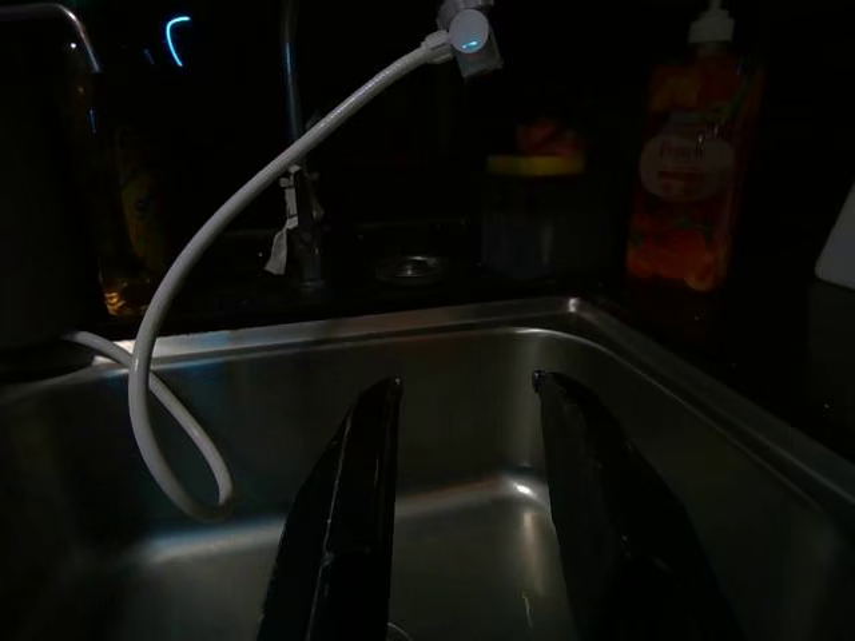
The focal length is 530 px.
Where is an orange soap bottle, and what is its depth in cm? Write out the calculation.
Location: (704, 100)
Edges: (645, 133), (746, 152)
Apparent span = sqrt((746 - 645)^2 + (152 - 133)^2) = 103 px
Physical span ≈ 8.7 cm
Distance from the camera = focal length * physical span / apparent span = 530 * 8.7 / 103 = 44.8 cm
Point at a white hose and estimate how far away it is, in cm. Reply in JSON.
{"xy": [434, 50], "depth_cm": 38.6}
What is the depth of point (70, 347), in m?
0.45
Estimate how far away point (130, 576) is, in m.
0.47
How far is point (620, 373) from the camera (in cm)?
44.9
